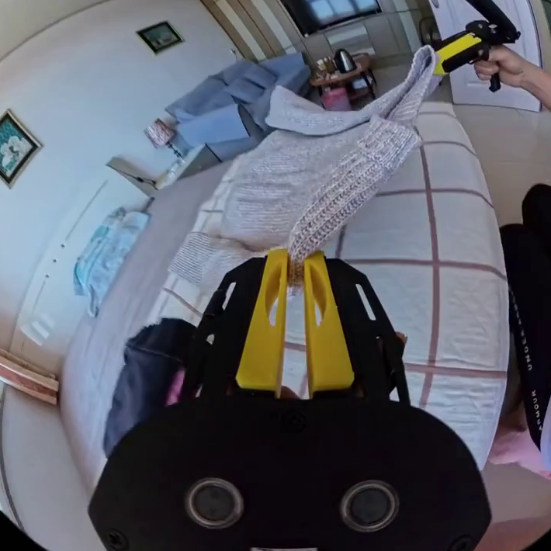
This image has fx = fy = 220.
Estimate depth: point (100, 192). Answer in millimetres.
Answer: 1526mm
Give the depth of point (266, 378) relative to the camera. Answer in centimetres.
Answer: 6.6cm
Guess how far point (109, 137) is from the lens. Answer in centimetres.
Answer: 148.8cm
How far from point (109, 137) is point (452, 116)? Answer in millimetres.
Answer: 2576mm
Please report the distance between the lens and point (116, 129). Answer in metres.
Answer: 1.519m
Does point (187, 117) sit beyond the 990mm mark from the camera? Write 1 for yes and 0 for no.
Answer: 1
